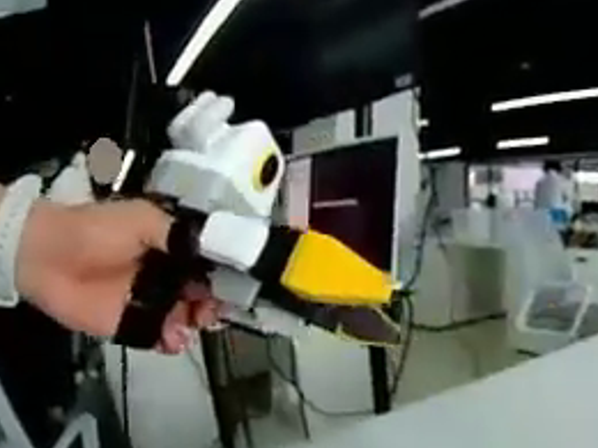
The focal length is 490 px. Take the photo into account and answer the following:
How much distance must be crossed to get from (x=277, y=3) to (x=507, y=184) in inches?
197.59

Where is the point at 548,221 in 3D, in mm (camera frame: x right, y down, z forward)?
(1205, -49, 2179)

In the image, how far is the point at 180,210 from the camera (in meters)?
0.279

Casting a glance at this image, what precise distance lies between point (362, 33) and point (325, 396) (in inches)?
64.70

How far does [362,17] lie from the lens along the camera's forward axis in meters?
0.680

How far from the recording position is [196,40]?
304.7 cm

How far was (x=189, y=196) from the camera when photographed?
0.276m

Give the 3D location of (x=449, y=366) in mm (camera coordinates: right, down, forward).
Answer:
(912, 869, 2766)

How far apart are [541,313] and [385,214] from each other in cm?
143.9

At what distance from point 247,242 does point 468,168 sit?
5705 mm

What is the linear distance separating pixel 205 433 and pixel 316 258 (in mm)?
1637

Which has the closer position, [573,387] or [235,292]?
[235,292]

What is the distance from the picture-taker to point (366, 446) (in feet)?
1.580

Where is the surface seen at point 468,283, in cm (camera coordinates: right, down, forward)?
(131.0, 45.6, 359.7)

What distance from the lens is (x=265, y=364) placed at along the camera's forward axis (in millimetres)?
2136

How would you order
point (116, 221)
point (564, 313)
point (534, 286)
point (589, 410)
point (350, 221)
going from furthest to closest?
point (534, 286) → point (564, 313) → point (350, 221) → point (589, 410) → point (116, 221)

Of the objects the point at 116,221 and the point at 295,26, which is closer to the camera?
the point at 116,221

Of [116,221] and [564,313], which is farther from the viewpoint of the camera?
[564,313]

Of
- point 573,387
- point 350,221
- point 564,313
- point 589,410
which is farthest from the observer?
point 564,313

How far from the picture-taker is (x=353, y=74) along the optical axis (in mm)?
704

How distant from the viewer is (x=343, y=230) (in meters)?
0.839

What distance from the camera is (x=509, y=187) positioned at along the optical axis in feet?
17.390

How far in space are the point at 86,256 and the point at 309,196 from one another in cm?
68.8
